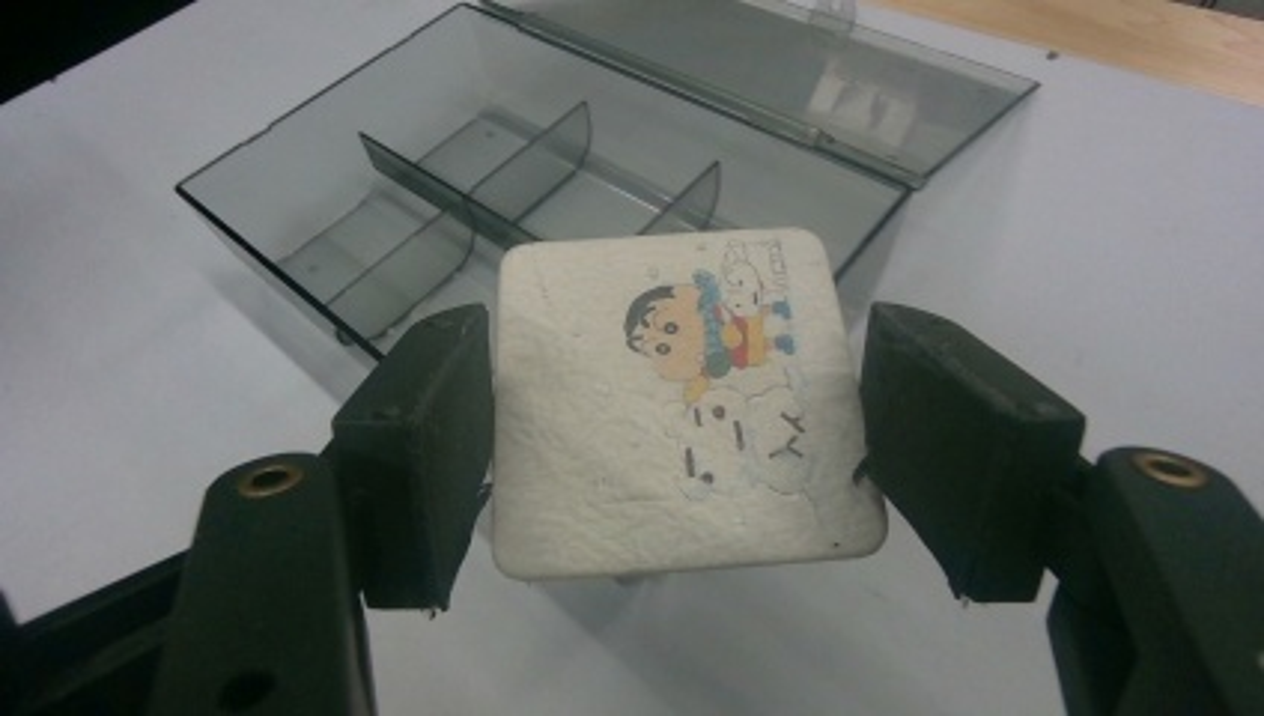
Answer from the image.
**Grasp planning: width of the small square white card? No need to be exact.**
5 centimetres

**quick check: the small square white card or the lid closer to cam?**
the small square white card

**Taking depth into account, what's the distance between the small square white card seen at (681, 425) and the lid seen at (866, 96)? No need to be exact.**
22 centimetres

